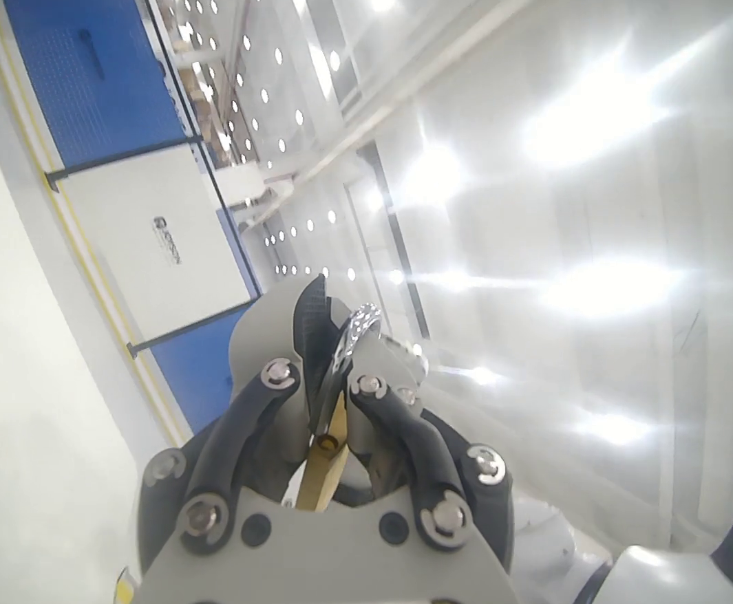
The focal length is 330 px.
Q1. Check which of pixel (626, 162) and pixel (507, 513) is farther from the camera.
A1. pixel (626, 162)

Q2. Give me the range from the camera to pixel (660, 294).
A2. roughly 3.57 m

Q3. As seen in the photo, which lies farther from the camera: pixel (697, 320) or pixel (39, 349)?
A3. pixel (697, 320)

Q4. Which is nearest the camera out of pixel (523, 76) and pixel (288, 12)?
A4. pixel (523, 76)

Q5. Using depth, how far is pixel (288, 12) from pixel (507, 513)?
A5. roughly 6.85 m

